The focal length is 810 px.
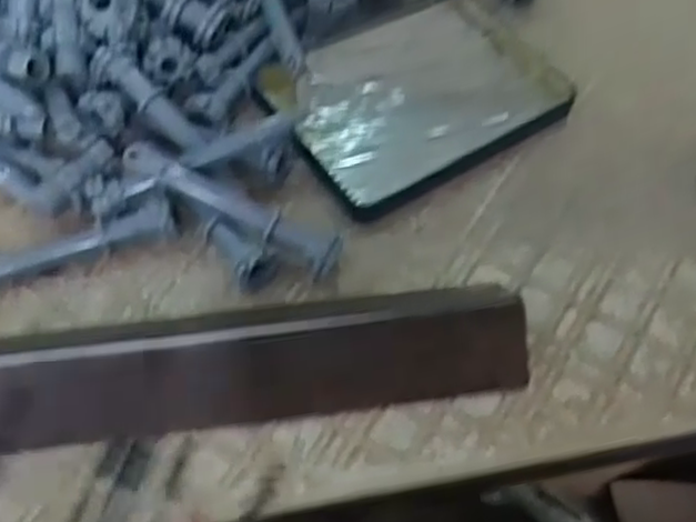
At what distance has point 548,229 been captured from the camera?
36.1 cm

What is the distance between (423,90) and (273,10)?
83mm

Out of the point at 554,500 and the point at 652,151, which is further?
the point at 554,500

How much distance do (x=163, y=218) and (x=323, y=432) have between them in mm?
109

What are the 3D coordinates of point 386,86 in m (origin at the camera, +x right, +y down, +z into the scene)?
(0.019, -0.084, 0.395)

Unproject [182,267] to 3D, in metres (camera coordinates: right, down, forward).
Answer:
(-0.070, 0.003, 0.338)

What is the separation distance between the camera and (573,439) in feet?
1.009

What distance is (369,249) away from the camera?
1.147ft

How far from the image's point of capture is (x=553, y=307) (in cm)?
33.8

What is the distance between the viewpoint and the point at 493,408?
0.313 meters

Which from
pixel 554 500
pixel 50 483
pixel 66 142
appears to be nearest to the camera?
pixel 50 483

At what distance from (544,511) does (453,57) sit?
56.9cm

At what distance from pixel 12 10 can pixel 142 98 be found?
0.072 meters

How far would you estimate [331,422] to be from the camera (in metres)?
0.304

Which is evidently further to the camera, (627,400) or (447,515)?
(447,515)

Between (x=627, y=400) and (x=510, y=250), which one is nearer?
(x=627, y=400)

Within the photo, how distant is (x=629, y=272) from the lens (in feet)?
1.150

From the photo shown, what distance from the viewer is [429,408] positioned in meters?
0.310

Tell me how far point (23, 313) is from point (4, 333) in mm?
11

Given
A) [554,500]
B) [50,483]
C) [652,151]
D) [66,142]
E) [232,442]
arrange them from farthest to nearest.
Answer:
[554,500], [652,151], [66,142], [232,442], [50,483]

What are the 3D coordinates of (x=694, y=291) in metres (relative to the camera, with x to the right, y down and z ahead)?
(0.144, 0.013, 0.344)

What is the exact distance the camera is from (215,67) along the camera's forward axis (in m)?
0.376

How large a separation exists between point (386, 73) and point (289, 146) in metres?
0.068
